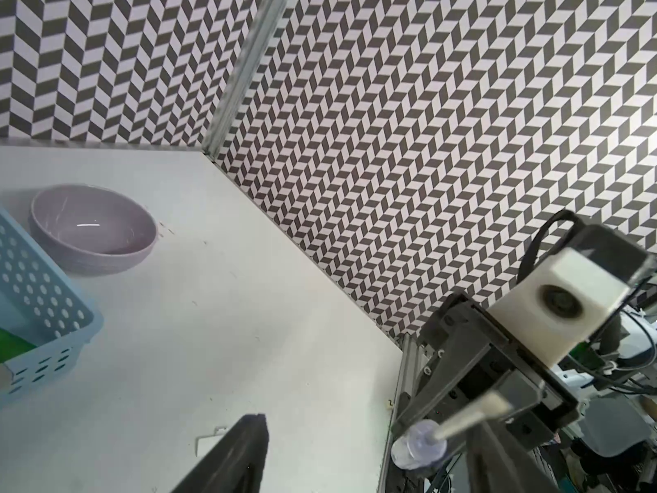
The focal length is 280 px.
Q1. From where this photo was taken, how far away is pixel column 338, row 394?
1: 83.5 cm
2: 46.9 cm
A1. 2

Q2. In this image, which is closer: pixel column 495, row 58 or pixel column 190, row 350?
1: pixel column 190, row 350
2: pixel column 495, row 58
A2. 1

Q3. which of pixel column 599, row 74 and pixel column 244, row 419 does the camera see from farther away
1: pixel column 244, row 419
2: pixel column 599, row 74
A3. 2

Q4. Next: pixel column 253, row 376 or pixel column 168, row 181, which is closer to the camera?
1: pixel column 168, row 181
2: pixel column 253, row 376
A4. 2

